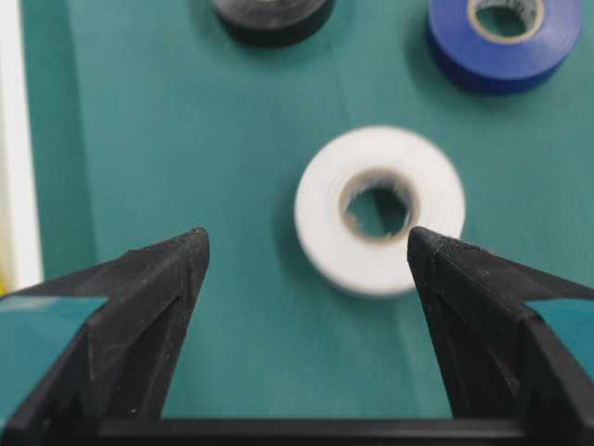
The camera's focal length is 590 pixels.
Prompt: The spot at (x=463, y=274) — depth?
A) 0.12 m B) 0.26 m
Response: A

Prompt: Checking: how far is the spot at (x=89, y=153) from my camera right now?
A) 0.50 m B) 0.30 m C) 0.19 m
Response: B

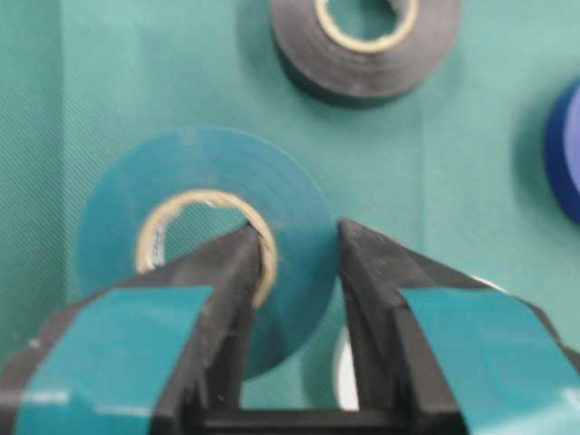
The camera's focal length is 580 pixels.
Prompt: The spot at (x=473, y=145) — depth?
A) 0.34 m B) 0.52 m C) 0.23 m
Response: C

Prompt: Checking: how far is the spot at (x=43, y=134) from my camera right now?
A) 0.07 m B) 0.22 m C) 0.13 m D) 0.04 m
Response: B

